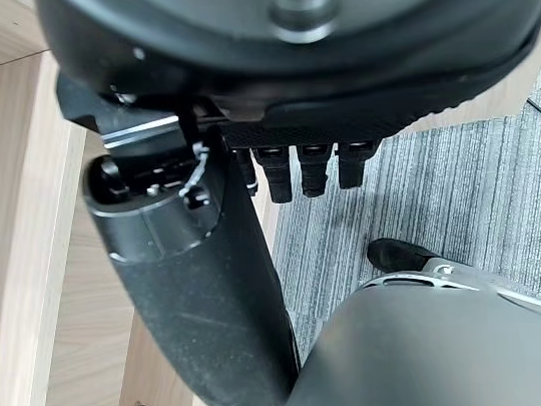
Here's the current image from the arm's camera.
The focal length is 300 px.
Camera distance of pixel (535, 257)? Give it in cm. A rough figure will do. 49 centimetres
Please report the distance between the lens and pixel (381, 236). Give it in cm. A rough figure will do. 58 centimetres
Please tell me the depth of pixel (515, 237) as seen from the camera. Give it in cm. A rough figure will do. 51 centimetres
Let me check the distance from pixel (381, 236) to pixel (410, 391). Give it in cm. A rough figure will do. 54 centimetres
